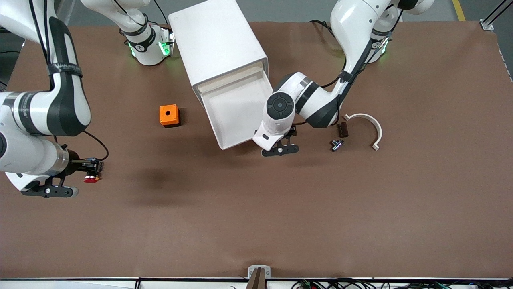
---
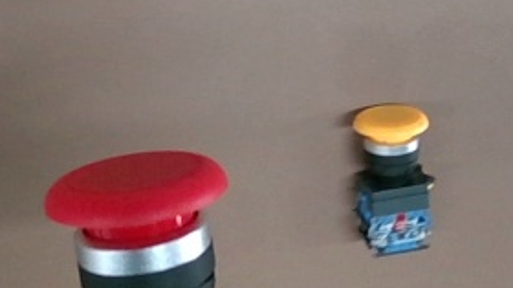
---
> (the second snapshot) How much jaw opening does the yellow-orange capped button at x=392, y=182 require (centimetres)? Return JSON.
{"value_cm": 4.0}
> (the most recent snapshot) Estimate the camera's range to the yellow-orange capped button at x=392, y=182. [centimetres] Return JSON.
{"value_cm": 38.1}
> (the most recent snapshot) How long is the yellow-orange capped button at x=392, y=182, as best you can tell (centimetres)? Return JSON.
{"value_cm": 8.1}
